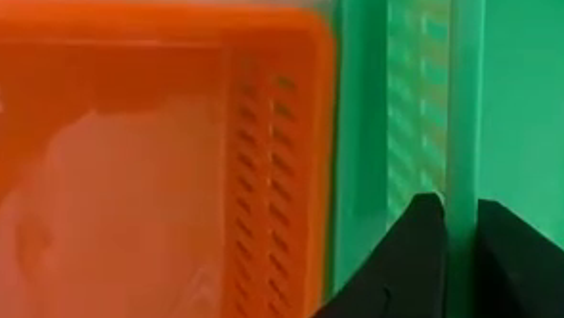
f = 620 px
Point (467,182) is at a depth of nine centimetres.
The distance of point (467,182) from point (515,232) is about one centimetre.
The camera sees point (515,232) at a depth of eight centimetres.
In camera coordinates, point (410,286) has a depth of seven centimetres.
